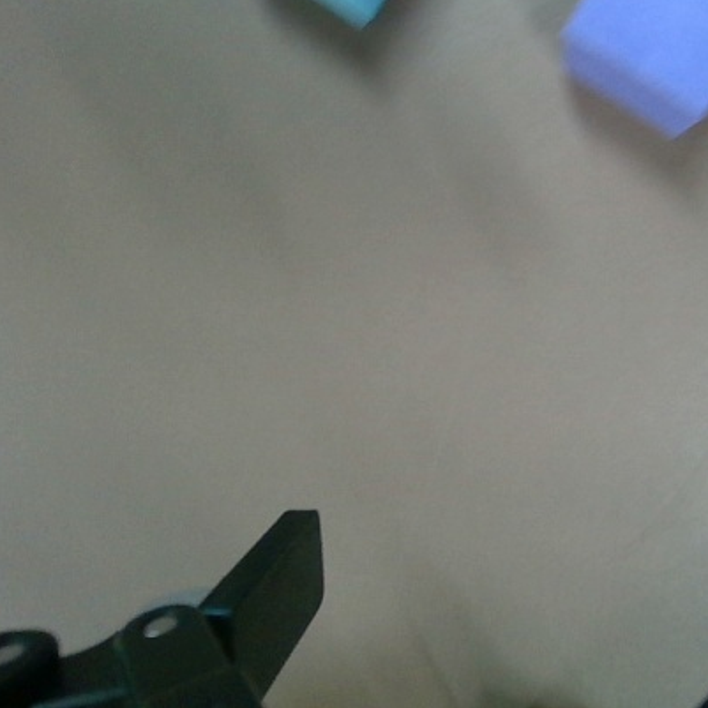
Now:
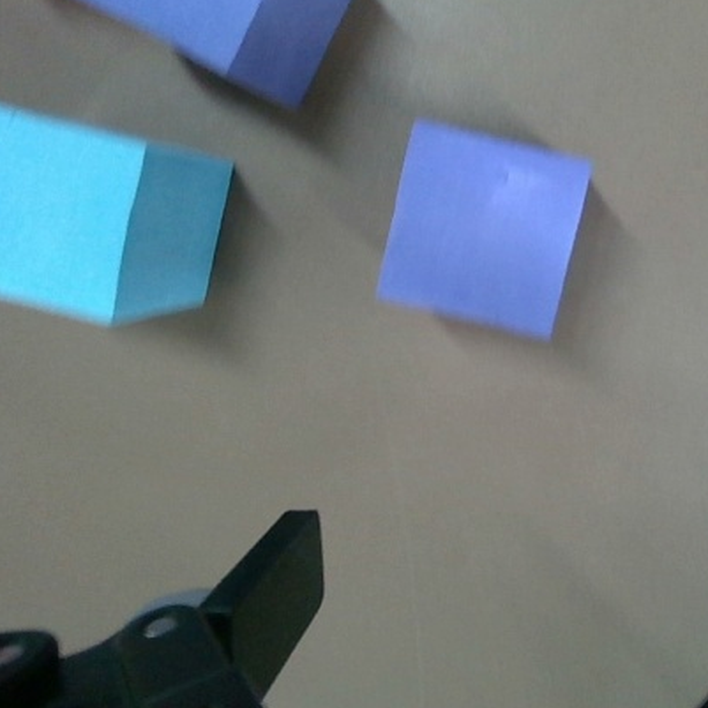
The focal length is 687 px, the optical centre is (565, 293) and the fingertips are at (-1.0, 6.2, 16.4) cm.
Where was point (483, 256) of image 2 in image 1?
[671, 24]
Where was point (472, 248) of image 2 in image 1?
[663, 14]
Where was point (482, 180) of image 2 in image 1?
out of view
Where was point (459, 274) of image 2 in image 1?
[646, 32]
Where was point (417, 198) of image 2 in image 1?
out of view
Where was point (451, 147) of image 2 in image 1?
out of view
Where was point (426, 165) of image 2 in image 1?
out of view
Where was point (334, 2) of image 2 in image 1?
out of view
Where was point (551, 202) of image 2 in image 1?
out of view
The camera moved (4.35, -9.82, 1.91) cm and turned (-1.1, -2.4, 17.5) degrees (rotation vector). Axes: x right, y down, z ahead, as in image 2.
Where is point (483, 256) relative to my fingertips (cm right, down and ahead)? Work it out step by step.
Match in image 1: (671, 24)
Lens distortion: small
Corrected for the turn = (671, 24) rotated by (1.1, 2.4, -17.5) degrees = (612, -17)
Disparity in y = -17 - 256 = -273 px
Pixels from centre = -17 - 293 = -310 px
Depth = (focal length * move down - pixels from centre * move ahead) / disparity = (687 * (-9.82) - (-310) * 1.91) / (-273) = (-6746.34 - (-592.1)) / (-273) = -6154.24 / (-273) = 22.5 cm
Right of the camera = (x - centre x) * depth / focal length = (483 - 565) * 22.5 / 687 = -2.7 cm
Down from the camera = (y - centre y) * depth / focal length = (256 - 293) * 22.5 / 687 = -1.2 cm
Offset = (right, down, depth) - fingertips = (-2.7, -1.2, 22.5) - (-1.0, 6.2, 16.4) = (-1.7, -7.4, 6.1) cm
Between the fingers? no
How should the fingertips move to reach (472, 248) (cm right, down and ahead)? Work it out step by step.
Match in image 1: (663, 14)
Lens distortion: small
Corrected for the turn = (663, 14) rotated by (1.1, 2.4, -17.5) degrees = (601, -24)
Disparity in y = -24 - 248 = -272 px
Pixels from centre = -24 - 293 = -317 px
Depth = (focal length * move down - pixels from centre * move ahead) / disparity = (687 * (-9.82) - (-317) * 1.91) / (-272) = (-6746.34 - (-605.47)) / (-272) = -6140.87 / (-272) = 22.6 cm
Right of the camera = (x - centre x) * depth / focal length = (472 - 565) * 22.6 / 687 = -3.1 cm
Down from the camera = (y - centre y) * depth / focal length = (248 - 293) * 22.6 / 687 = -1.5 cm
Offset = (right, down, depth) - fingertips = (-3.1, -1.5, 22.6) - (-1.0, 6.2, 16.4) = (-2.1, -7.7, 6.2) cm
Between the fingers? no
